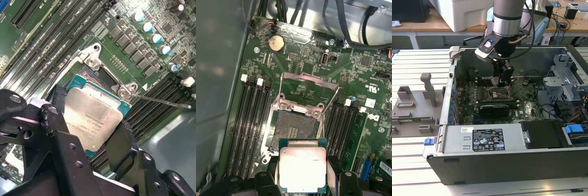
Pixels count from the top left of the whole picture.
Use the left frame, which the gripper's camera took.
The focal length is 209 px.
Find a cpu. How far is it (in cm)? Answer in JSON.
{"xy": [93, 118], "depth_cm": 14.5}
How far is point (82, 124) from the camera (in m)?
0.145
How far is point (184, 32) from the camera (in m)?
0.197
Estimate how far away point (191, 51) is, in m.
0.205
